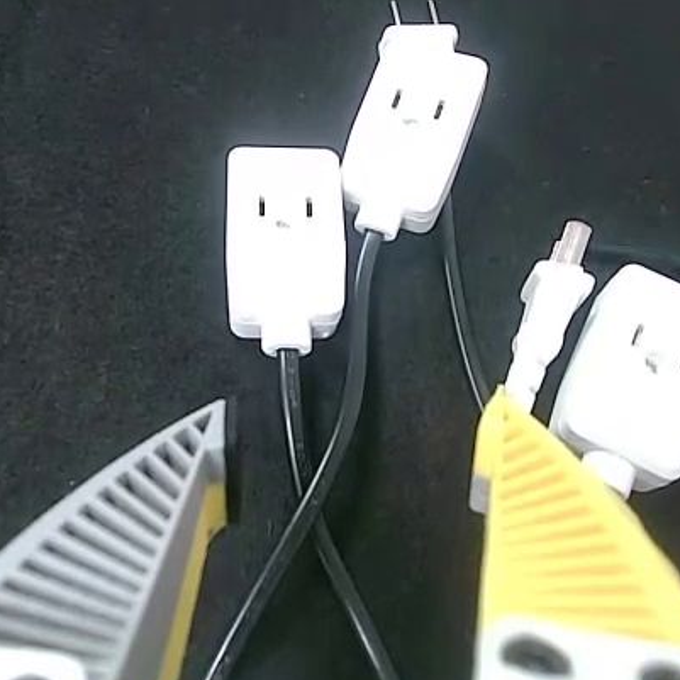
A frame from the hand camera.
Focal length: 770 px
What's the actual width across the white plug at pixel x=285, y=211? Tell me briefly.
Width-wise, the white plug at pixel x=285, y=211 comes in at 2.9 centimeters.
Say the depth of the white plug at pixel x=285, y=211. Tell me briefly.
In camera coordinates, the white plug at pixel x=285, y=211 has a depth of 19.4 centimeters.
